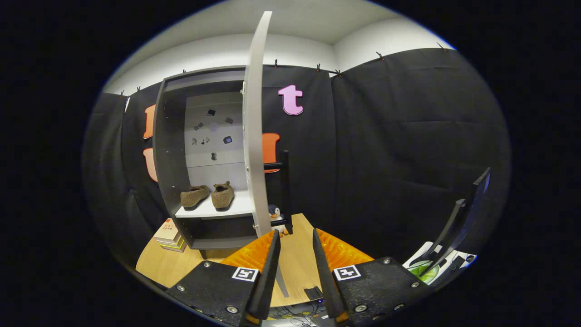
Comparing how far the wooden table seen at (297, 260) and the dark shoe cabinet seen at (170, 150) are from the camera, the farther is the wooden table.
The point at (299, 135) has a depth from the camera of 41 inches.
Measured from the camera, the point at (321, 207) is 47 inches away.
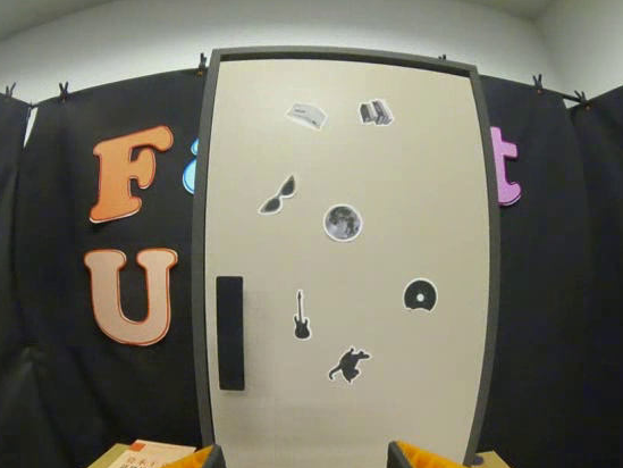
Comparing how far the point at (445, 317) and the printed card seen at (140, 464) are from the camera, the farther is the printed card seen at (140, 464).
The dark handle seen at (229, 334) has a depth from the camera of 15 inches.
Measured from the camera, the shoe cabinet seen at (351, 291) is 16 inches away.
